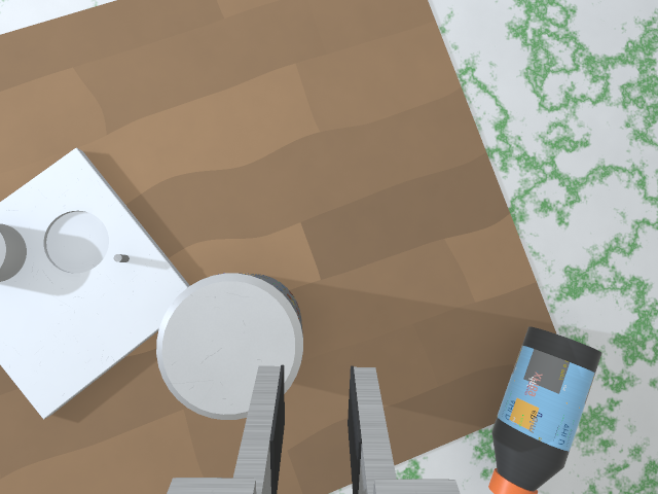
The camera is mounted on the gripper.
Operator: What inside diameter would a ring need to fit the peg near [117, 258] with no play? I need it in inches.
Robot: around 0.2 inches
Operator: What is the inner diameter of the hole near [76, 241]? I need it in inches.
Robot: around 1.8 inches
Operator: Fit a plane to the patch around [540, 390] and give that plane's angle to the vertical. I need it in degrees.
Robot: around 49 deg
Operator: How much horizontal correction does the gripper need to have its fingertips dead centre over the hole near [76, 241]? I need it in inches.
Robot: around 7.0 inches
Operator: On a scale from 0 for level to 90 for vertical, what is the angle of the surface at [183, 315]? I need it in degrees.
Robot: around 0 deg
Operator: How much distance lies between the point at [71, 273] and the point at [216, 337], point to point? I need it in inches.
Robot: around 6.3 inches
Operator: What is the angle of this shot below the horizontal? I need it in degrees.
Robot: around 84 deg
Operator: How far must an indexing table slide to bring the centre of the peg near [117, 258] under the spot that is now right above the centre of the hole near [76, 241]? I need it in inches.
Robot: around 1.4 inches
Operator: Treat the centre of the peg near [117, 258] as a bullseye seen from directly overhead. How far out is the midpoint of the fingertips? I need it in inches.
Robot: around 5.5 inches
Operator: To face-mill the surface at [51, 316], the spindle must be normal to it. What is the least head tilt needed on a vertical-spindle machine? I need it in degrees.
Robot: around 0 deg
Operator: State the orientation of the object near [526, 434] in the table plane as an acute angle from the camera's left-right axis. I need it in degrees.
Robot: around 68 deg
